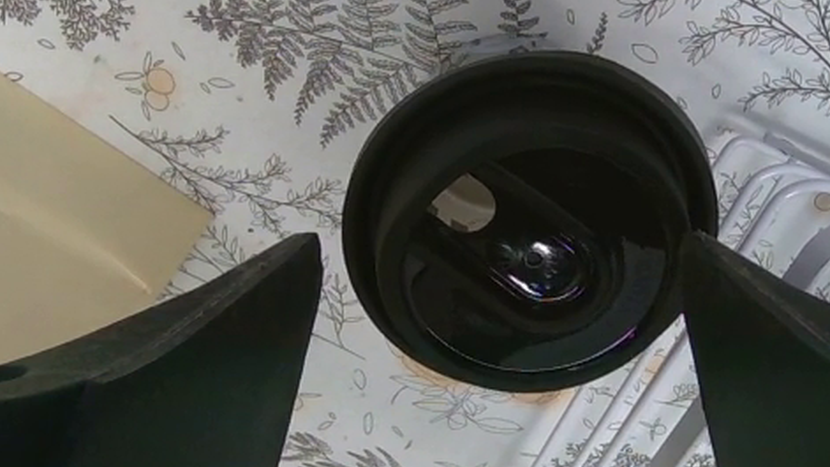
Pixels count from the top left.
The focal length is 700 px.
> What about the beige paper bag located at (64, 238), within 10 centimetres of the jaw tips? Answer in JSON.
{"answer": false}
